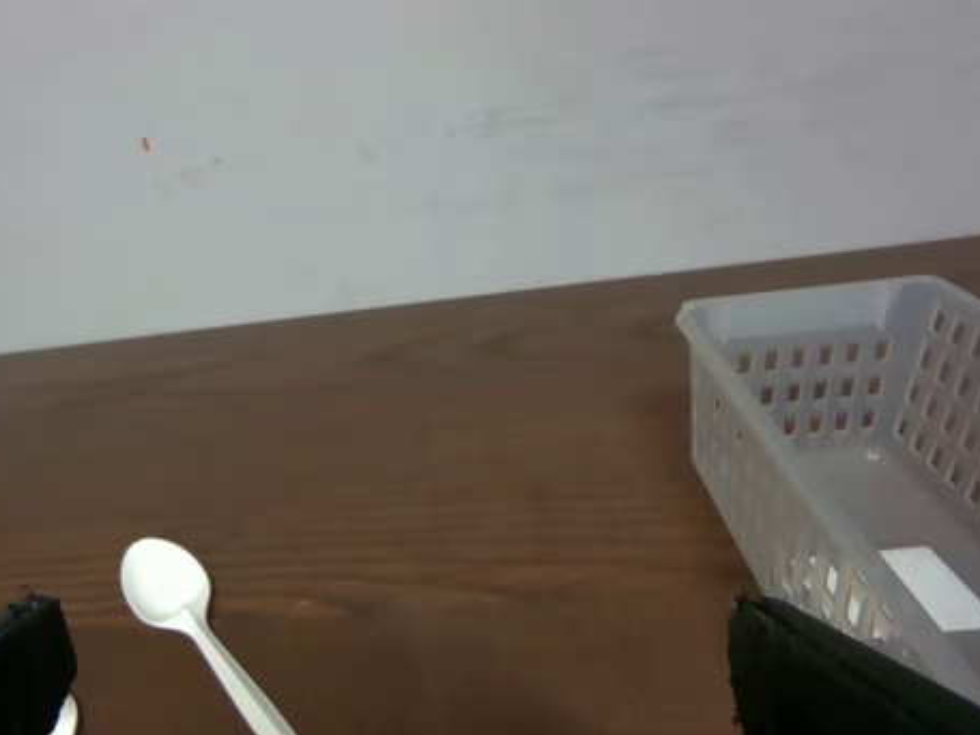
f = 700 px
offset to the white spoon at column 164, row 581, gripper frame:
left by 11.1 cm, then down by 16.1 cm, then forward by 19.2 cm
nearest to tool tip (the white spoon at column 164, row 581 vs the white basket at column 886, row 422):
the white spoon
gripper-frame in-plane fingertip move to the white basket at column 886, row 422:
right by 25.6 cm, then down by 10.1 cm
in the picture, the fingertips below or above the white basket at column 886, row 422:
below
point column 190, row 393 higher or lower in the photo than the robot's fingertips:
higher
